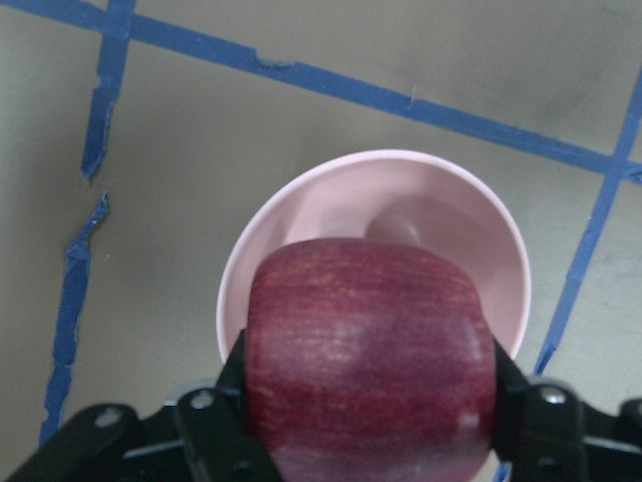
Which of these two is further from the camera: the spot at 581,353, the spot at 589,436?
the spot at 581,353
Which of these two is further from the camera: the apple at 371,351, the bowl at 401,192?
the bowl
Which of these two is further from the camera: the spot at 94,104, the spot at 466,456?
the spot at 94,104
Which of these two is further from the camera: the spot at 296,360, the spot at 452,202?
the spot at 452,202
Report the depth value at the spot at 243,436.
88 mm
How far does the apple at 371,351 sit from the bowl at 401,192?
114 mm
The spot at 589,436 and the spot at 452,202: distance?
140 mm
